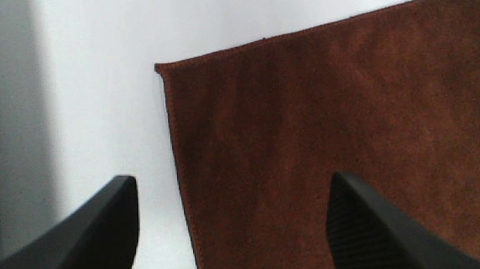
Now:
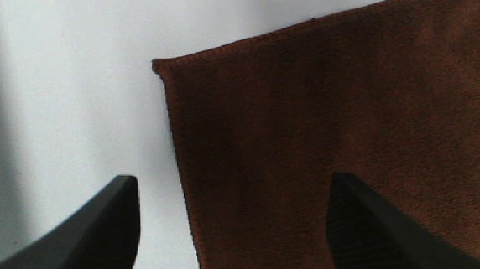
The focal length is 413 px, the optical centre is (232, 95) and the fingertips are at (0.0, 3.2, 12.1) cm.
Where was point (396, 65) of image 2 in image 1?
[317, 69]
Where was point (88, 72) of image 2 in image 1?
[106, 74]
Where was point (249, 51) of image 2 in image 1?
[222, 59]
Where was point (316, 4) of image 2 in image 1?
[265, 26]
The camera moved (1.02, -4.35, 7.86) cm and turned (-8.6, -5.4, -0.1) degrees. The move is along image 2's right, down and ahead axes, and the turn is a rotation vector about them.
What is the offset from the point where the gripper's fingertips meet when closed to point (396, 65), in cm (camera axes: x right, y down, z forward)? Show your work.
Same point in image 1: (317, 69)
Lens distortion: small
With the camera's turn undone = (317, 69) rotated by (8.6, 5.4, 0.1) degrees = (361, 4)
Shift in y = 4 - 65 = -61 px
Pixels from centre = 4 - 95 = -91 px
Depth = (focal length * move down - pixels from centre * move ahead) / shift = (413 * (-4.35) - (-91) * 7.86) / (-61) = (-1796.55 - (-715.26)) / (-61) = -1081.29 / (-61) = 17.7 cm
Right of the camera = (x - centre x) * depth / focal length = (396 - 232) * 17.7 / 413 = 7.0 cm
Down from the camera = (y - centre y) * depth / focal length = (65 - 95) * 17.7 / 413 = -1.3 cm
From the fingertips = (right, down, depth) - fingertips = (7.0, -1.3, 17.7) - (0.0, 3.2, 12.1) = (7.0, -4.5, 5.6) cm
Is that point where the fingertips would close? no
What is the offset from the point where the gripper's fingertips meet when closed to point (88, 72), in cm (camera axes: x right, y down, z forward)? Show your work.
Same point in image 1: (106, 74)
Lens distortion: small
With the camera's turn undone = (106, 74) rotated by (8.6, 5.4, 0.1) degrees = (146, 12)
Shift in y = 12 - 72 = -60 px
Pixels from centre = 12 - 95 = -83 px
Depth = (focal length * move down - pixels from centre * move ahead) / shift = (413 * (-4.35) - (-83) * 7.86) / (-60) = (-1796.55 - (-652.38)) / (-60) = -1144.17 / (-60) = 19.1 cm
Right of the camera = (x - centre x) * depth / focal length = (88 - 232) * 19.1 / 413 = -6.7 cm
Down from the camera = (y - centre y) * depth / focal length = (72 - 95) * 19.1 / 413 = -1.1 cm
From the fingertips = (right, down, depth) - fingertips = (-6.7, -1.1, 19.1) - (0.0, 3.2, 12.1) = (-6.7, -4.3, 7.0) cm
Is that point where the fingertips would close? no
